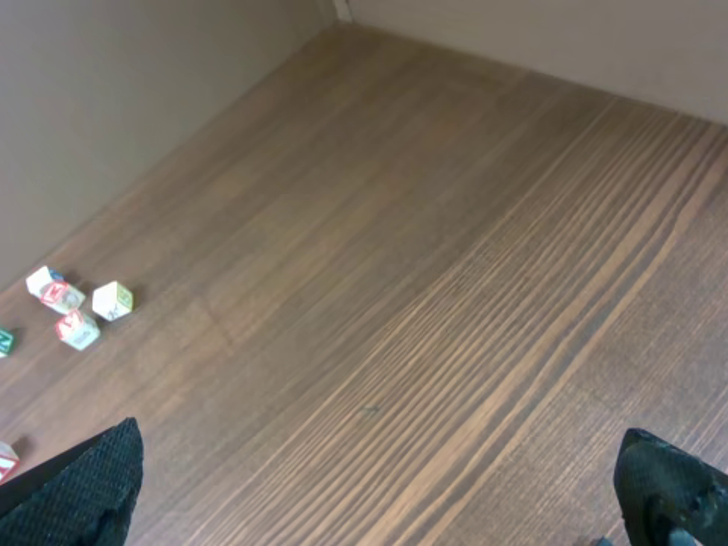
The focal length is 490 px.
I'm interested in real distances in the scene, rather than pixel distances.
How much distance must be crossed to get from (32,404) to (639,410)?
61.2 cm

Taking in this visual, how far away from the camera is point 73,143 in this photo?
0.668 meters

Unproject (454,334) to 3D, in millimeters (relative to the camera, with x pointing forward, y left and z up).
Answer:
(440, -81, -55)

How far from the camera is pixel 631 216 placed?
0.451 metres

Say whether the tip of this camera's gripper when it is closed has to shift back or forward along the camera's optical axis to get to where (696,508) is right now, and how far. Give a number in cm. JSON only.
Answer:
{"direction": "back", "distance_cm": 2.5}

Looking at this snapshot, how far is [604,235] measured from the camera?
448 mm

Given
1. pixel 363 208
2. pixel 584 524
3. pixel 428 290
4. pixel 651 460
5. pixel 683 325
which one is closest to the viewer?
pixel 651 460

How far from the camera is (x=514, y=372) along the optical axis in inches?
15.90

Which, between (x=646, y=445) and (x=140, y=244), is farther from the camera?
(x=140, y=244)

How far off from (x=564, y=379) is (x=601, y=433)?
0.047m

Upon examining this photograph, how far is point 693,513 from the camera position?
0.071m

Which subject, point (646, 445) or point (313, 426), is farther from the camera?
point (313, 426)

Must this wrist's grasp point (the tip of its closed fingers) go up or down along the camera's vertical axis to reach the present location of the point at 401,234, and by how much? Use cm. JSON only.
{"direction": "up", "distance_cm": 7.6}

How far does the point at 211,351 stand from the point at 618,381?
38.4 centimetres

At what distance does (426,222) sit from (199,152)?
399 mm

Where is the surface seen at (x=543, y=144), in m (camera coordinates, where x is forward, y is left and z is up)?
(0.534, -0.198, 0.141)

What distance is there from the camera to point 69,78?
2.061ft

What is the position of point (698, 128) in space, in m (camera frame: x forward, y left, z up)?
(0.482, -0.338, 0.146)

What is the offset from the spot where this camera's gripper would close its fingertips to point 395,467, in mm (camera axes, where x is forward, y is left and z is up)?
(296, -22, -121)

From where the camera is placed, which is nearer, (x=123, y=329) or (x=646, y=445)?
(x=646, y=445)

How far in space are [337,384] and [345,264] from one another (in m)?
0.135

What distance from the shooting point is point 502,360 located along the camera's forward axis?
0.413m

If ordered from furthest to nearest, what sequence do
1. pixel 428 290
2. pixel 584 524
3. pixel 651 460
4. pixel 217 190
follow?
pixel 217 190 > pixel 428 290 > pixel 584 524 > pixel 651 460

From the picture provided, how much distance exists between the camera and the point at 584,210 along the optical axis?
47.0 centimetres

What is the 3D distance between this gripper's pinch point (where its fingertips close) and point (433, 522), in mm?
310

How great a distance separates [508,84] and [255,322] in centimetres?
42.2

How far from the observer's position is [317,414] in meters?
0.439
